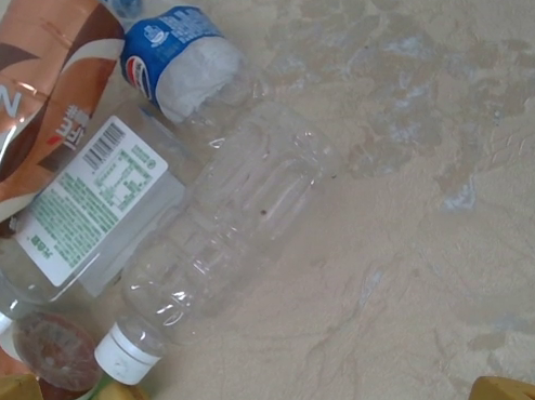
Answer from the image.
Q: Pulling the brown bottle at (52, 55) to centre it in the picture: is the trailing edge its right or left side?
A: Left.
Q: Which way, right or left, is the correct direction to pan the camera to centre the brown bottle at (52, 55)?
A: Left.
